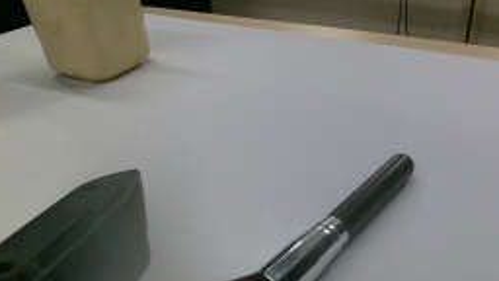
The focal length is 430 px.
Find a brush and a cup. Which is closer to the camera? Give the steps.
Brush: at (308, 254), depth ~ 19.9 cm
Cup: at (84, 12), depth ~ 37.3 cm
Compare the depths: 19.9 < 37.3
Answer: brush
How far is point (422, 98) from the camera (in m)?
0.363
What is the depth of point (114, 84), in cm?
40.7
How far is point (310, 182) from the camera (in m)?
0.269
